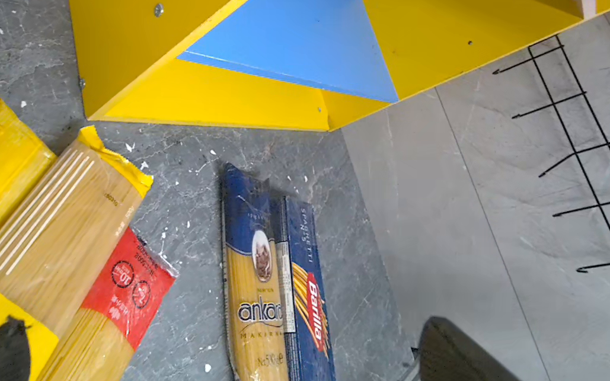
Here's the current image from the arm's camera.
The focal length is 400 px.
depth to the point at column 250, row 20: 38.8 cm
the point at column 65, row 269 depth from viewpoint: 28.4 cm
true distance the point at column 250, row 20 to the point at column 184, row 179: 18.7 cm
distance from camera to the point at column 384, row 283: 79.9 cm
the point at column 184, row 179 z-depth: 45.4 cm
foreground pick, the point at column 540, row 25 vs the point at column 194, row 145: the point at column 194, row 145
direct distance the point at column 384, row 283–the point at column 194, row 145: 46.5 cm
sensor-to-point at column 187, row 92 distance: 47.5 cm
